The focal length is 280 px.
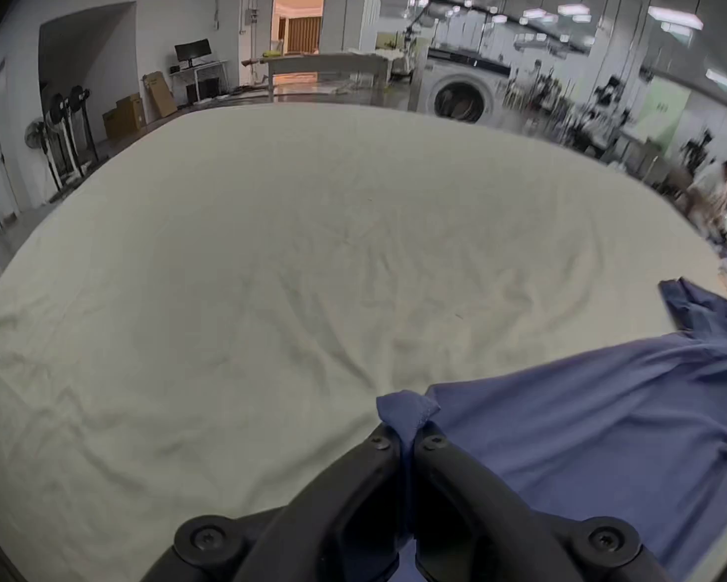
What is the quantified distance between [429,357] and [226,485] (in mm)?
166

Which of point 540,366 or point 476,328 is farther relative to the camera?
point 476,328

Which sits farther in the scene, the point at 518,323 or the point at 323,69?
the point at 323,69

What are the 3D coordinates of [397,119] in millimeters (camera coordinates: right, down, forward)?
(75, -449, 649)

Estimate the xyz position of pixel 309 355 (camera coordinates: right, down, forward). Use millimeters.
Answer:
(-39, 46, 197)

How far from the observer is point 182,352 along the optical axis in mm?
190

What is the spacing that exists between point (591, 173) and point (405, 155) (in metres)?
0.62

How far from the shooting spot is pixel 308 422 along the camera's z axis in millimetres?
165

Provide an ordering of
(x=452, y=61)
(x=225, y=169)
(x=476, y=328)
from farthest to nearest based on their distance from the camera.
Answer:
1. (x=452, y=61)
2. (x=225, y=169)
3. (x=476, y=328)

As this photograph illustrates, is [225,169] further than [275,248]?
Yes

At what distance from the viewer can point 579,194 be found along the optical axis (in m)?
0.46

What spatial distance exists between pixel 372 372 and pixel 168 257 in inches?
9.66

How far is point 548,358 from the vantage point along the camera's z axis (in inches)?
7.82

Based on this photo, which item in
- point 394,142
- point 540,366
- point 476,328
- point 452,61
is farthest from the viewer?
point 452,61

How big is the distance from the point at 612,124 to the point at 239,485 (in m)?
5.81

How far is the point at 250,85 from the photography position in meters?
4.78

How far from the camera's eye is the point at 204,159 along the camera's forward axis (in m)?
0.44

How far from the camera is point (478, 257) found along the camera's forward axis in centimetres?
28.0

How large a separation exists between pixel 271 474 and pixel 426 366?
12.8 centimetres

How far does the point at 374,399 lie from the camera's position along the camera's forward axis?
178 mm

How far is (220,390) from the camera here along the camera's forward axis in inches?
6.86

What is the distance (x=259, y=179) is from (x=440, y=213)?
259 mm

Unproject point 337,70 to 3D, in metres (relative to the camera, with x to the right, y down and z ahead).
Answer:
(-0.221, -1.376, 1.422)
